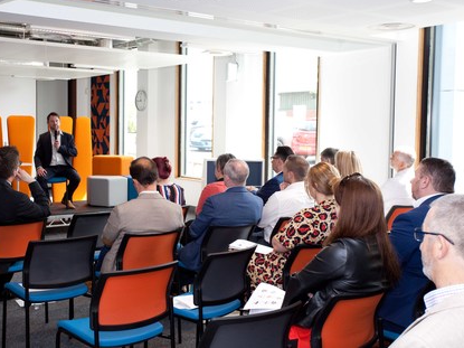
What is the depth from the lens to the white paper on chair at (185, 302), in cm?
341.7
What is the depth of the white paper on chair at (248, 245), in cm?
350.8
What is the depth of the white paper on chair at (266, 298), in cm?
285.5
